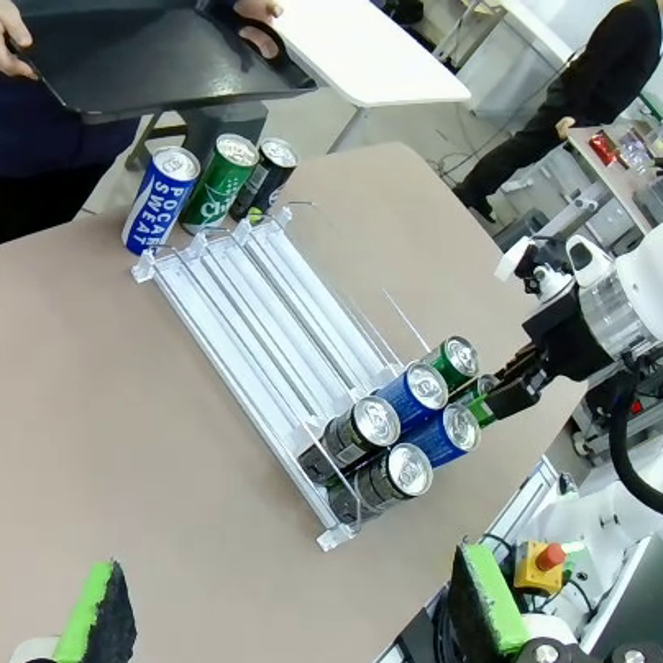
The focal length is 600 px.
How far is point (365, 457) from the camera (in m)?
0.564
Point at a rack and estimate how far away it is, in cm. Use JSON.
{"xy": [296, 353], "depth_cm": 69.9}
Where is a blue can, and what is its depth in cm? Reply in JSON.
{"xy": [171, 176], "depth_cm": 57.7}
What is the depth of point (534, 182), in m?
3.161
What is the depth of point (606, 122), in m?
1.743
